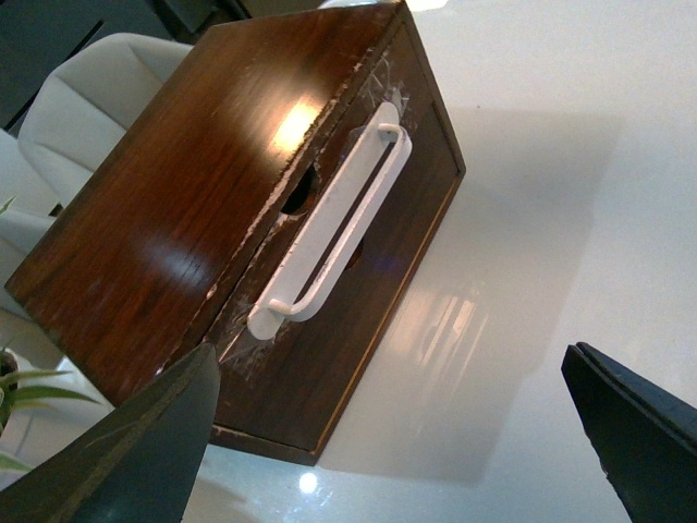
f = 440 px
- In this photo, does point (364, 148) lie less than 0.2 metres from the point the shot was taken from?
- no
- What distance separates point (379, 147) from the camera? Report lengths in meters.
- about 0.335 metres
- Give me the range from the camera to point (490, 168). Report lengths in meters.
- about 0.488 metres
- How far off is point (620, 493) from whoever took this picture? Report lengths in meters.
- about 0.086 metres
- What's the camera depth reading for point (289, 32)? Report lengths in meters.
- about 0.378 metres
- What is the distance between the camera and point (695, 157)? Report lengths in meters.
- about 0.390 metres
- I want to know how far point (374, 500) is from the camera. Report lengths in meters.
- about 0.367 metres
